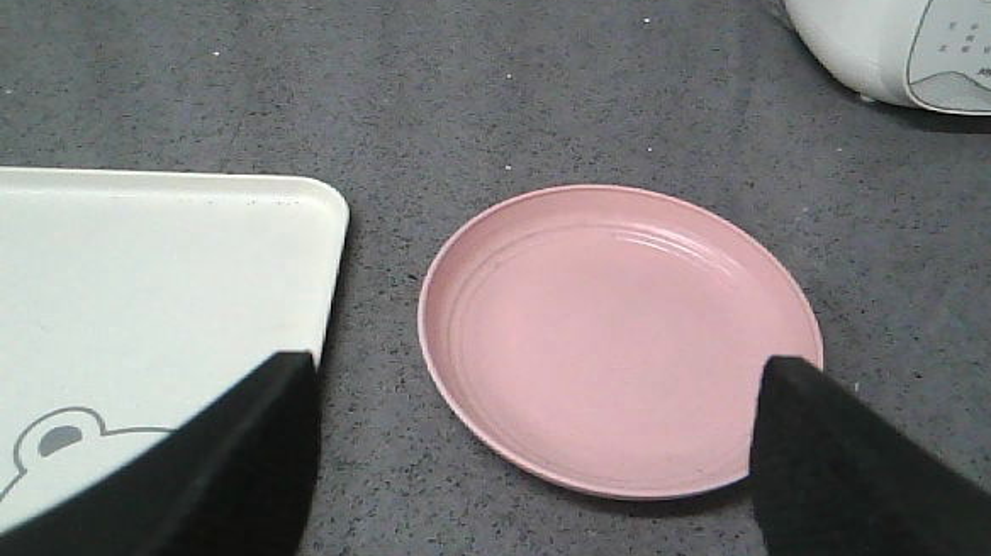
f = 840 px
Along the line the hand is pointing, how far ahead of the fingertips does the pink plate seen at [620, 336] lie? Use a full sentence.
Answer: The approach-axis offset between the TCP and the pink plate seen at [620, 336] is 0.275m.
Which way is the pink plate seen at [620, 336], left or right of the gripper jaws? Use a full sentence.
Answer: Compared with the jaws, the pink plate seen at [620, 336] is off to the right.
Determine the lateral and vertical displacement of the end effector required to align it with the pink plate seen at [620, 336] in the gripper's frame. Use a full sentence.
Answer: The in-plane displacement from the gripper axis to the pink plate seen at [620, 336] amounts to 0.044m right and 0.146m down.
